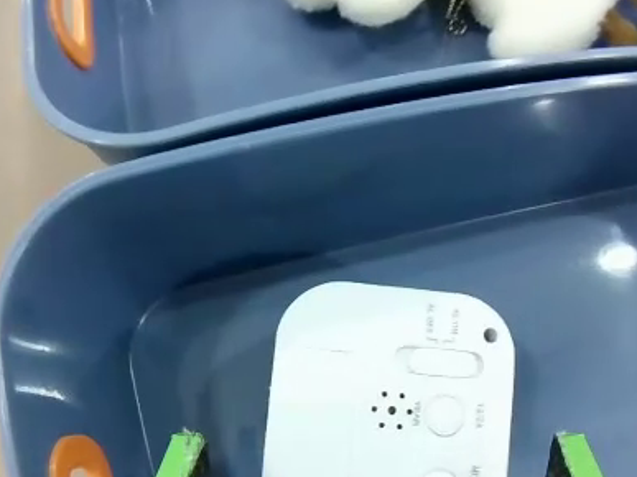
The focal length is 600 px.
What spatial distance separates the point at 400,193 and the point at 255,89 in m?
0.09

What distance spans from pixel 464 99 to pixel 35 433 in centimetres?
13.9

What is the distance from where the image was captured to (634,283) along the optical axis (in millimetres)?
225

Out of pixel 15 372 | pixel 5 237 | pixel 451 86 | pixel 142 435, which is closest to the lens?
pixel 15 372

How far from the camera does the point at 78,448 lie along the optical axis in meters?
0.15

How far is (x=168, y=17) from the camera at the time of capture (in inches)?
10.55

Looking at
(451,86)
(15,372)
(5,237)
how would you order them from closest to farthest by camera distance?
(15,372) < (451,86) < (5,237)

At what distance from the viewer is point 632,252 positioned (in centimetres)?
22.9

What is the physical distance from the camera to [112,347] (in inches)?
7.83

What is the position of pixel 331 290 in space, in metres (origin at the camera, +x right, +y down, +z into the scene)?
(0.004, 0.015, 0.172)

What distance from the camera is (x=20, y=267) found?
140 mm

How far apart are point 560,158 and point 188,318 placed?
0.15 metres

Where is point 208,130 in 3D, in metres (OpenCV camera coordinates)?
(-0.028, -0.028, 0.149)

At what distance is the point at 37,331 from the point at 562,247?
19.5cm

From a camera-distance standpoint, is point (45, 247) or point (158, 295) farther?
point (158, 295)

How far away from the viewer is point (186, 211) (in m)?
0.17

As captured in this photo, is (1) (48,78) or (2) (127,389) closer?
(1) (48,78)

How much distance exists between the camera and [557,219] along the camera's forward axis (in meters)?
0.23

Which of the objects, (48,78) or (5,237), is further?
(5,237)

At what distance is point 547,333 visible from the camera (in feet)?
0.72

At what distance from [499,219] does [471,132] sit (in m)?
0.08

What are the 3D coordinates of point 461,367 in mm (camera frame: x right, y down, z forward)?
(40, 36, 162)

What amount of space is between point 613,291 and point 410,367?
115 mm
